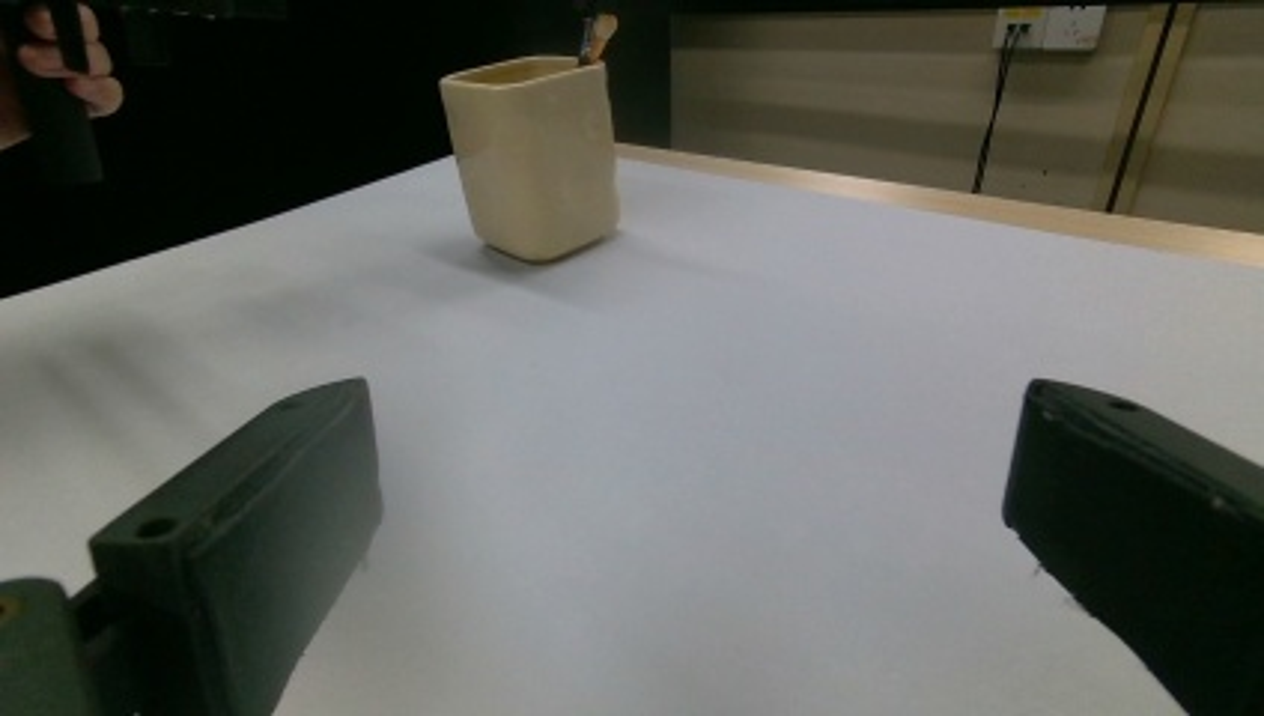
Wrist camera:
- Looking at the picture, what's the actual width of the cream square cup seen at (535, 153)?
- Approx. 0.095 meters
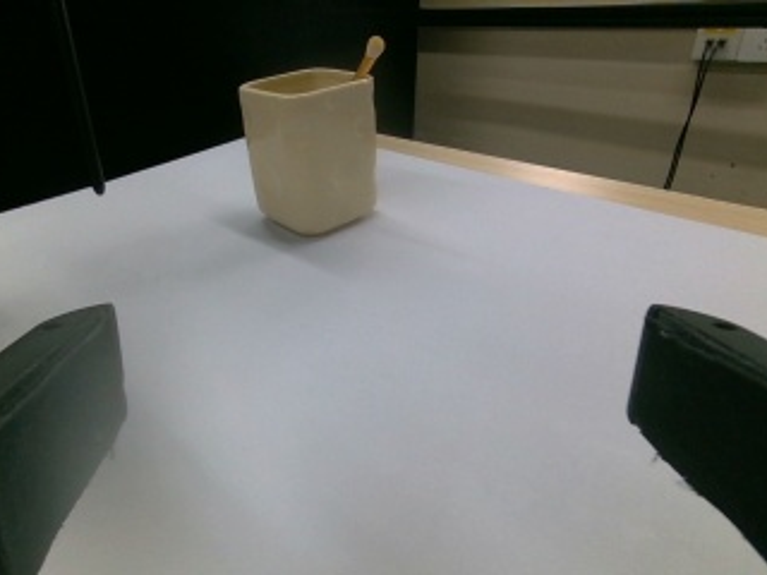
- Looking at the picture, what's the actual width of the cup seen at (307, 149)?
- Approx. 0.097 meters
